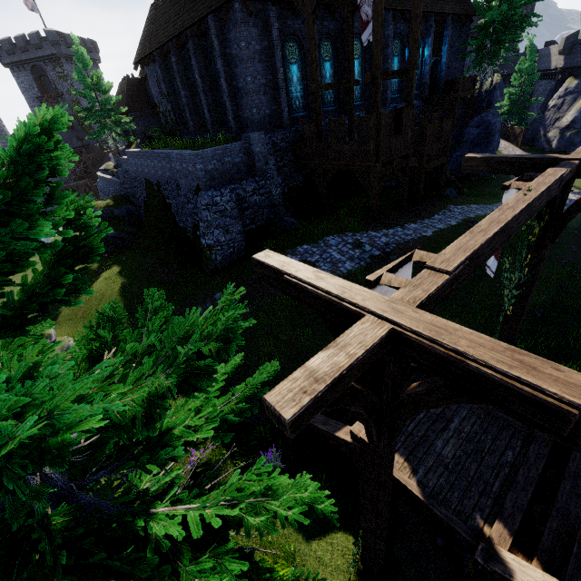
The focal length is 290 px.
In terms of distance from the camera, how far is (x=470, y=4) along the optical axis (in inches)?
1067

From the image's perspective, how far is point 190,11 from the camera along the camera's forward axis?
56.0ft

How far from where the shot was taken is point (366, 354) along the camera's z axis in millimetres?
2059

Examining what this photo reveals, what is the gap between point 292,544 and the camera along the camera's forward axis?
20.6 ft

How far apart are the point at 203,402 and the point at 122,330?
161cm

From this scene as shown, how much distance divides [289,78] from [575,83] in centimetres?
3964

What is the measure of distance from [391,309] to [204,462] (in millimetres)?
8414

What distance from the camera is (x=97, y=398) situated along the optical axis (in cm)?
259

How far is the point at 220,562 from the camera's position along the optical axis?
2877mm

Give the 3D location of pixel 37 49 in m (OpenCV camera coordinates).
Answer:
(-40.06, -38.19, 46.03)

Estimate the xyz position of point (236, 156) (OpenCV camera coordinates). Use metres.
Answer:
(-3.02, -7.48, 16.22)

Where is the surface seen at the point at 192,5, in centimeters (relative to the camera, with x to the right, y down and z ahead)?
(-568, -1658, 1692)

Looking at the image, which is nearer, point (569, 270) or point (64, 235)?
point (64, 235)

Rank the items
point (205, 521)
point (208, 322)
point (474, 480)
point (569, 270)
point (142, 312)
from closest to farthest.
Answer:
point (208, 322)
point (205, 521)
point (142, 312)
point (474, 480)
point (569, 270)

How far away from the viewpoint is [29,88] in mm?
49469

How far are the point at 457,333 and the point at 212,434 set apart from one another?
3.34 m

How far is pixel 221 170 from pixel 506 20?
30.1 meters

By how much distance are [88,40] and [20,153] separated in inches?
2920

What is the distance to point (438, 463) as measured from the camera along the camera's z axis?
6.27m

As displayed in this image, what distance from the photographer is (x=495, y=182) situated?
29.1 metres

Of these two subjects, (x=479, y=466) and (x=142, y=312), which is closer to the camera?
(x=142, y=312)

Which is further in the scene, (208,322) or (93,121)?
(93,121)

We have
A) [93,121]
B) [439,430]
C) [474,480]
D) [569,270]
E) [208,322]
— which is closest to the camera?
[208,322]
